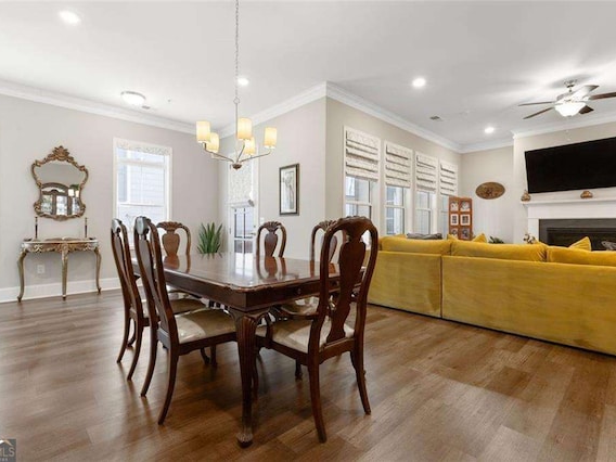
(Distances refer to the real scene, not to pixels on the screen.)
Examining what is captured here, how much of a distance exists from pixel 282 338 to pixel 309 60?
130 inches

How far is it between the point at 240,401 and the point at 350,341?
2.50ft

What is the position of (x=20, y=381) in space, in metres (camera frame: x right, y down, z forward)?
(-1.91, 1.00, 2.05)

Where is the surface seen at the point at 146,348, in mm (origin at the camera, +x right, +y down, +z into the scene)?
(-1367, 996, 2659)

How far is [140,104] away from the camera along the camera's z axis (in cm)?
472

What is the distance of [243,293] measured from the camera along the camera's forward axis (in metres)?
1.54

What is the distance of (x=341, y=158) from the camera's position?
469 cm

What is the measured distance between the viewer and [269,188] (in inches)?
207

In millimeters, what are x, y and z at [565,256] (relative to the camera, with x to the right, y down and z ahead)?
(2231, 221, 2894)

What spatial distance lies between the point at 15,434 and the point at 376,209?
4.95m

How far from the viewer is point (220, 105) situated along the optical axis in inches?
201

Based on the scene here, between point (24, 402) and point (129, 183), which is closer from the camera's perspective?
point (24, 402)

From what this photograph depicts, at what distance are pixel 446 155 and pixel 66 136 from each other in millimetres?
7309

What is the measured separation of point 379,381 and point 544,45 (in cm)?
390

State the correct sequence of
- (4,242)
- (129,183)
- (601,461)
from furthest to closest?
1. (129,183)
2. (4,242)
3. (601,461)

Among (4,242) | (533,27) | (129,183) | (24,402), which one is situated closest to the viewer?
(24,402)

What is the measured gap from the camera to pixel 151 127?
5.50 m

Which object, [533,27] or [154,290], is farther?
[533,27]

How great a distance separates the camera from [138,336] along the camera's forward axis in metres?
2.15

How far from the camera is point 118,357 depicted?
7.85ft

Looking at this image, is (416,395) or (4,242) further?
(4,242)

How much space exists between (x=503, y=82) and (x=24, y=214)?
6862 millimetres

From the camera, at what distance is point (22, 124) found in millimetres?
4273
